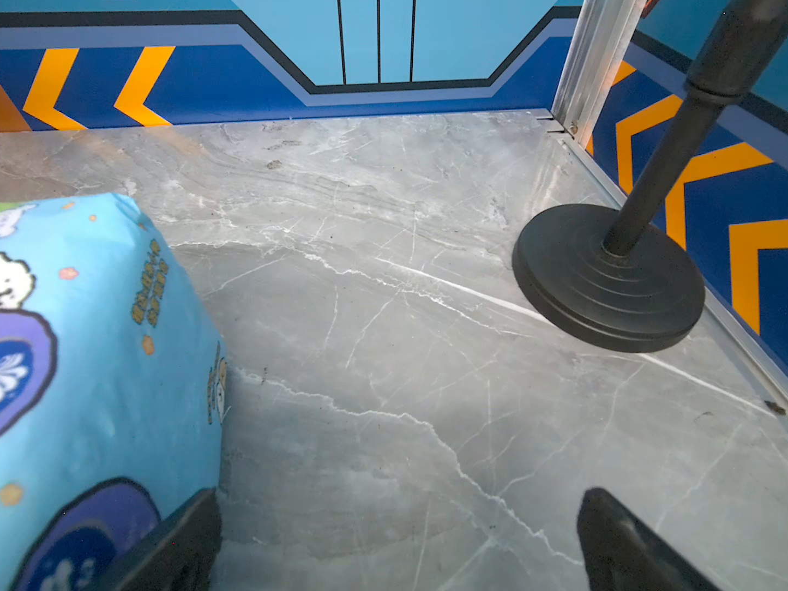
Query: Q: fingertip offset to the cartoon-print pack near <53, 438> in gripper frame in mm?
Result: Left: 70 millimeters; up: 32 millimeters; back: 9 millimeters
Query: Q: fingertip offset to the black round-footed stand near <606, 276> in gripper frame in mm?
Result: Right: 120 millimeters; up: 3 millimeters; forward: 140 millimeters
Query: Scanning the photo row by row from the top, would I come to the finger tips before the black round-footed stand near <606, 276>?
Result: No
